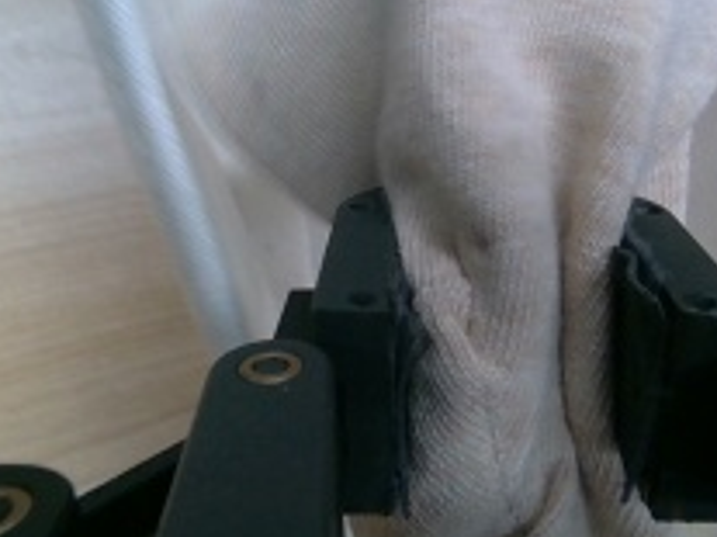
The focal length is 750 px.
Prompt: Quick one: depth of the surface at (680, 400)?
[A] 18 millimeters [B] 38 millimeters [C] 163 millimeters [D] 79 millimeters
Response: D

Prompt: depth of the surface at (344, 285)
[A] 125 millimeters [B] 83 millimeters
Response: B

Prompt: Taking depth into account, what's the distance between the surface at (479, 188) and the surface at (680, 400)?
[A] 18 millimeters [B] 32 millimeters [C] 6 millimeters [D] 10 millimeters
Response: B

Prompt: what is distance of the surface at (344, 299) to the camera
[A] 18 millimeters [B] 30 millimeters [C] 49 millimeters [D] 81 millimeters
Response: D

